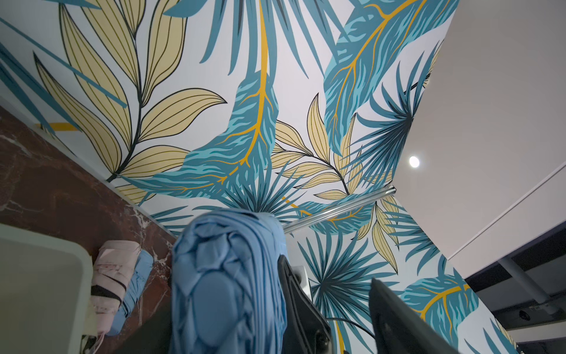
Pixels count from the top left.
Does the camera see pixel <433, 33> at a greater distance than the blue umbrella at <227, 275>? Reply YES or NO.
YES
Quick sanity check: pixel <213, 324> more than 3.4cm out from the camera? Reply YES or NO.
YES
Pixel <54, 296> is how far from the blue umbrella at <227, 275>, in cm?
about 30cm
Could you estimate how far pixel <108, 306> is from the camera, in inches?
about 14in
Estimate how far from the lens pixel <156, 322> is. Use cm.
about 7cm
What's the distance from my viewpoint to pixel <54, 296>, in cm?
about 22cm
